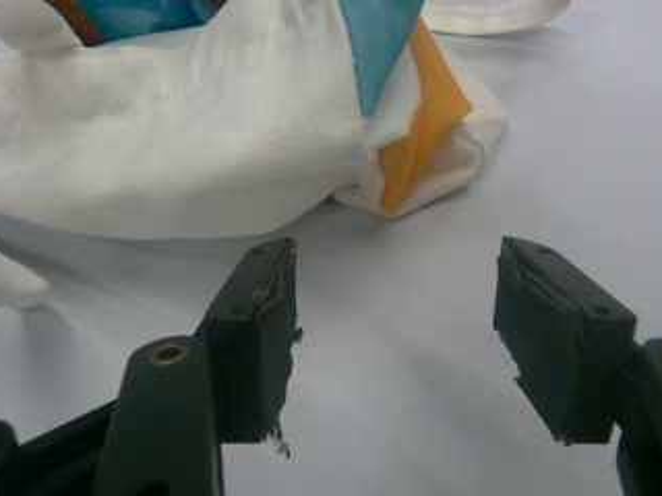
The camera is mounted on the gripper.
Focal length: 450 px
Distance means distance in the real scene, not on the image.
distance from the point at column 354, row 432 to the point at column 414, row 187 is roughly 9.0 centimetres
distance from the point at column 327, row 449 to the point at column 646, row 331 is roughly 10.6 centimetres
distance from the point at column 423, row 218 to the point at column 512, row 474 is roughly 9.4 centimetres
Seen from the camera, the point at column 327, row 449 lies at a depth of 13.5 centimetres.
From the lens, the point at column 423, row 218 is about 17.7 centimetres away.
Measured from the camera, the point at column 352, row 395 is 14.3 centimetres away.
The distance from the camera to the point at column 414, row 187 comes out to 17.0 centimetres.
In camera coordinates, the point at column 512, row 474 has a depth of 12.1 centimetres.
